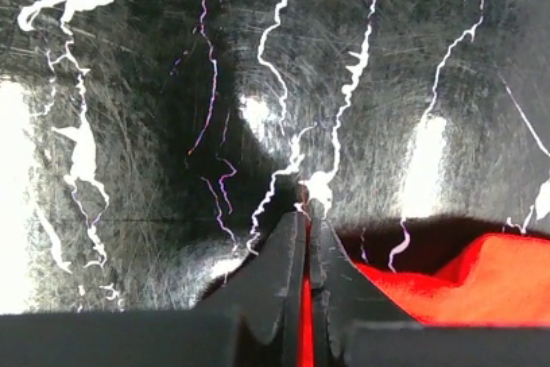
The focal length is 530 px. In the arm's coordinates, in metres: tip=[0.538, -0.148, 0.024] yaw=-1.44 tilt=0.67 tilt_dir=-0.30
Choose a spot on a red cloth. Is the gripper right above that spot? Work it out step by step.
Red cloth: at (507, 281)
Spot straight below the gripper: (309, 232)
Offset right in the picture ≈ 0.072 m
Offset up in the picture ≈ -0.027 m
Picture right, in the arm's axes = (cos(yaw), sin(yaw)) = (cos(-1.44), sin(-1.44)) = (0.130, -0.991)
Picture up, in the arm's axes = (-sin(yaw), cos(yaw)) = (0.991, 0.130)
Move = offset right * picture right + offset up * picture up = 0.072 * (0.130, -0.991) + (-0.027) * (0.991, 0.130) = (-0.017, -0.075) m
Target = tip + move = (0.538, -0.148) + (-0.017, -0.075) = (0.521, -0.223) m
Distance to move = sqrt((-0.017)^2 + (-0.075)^2) = 0.077 m
Lined up (within 0.02 m)? 0.077 >= 0.02, so no
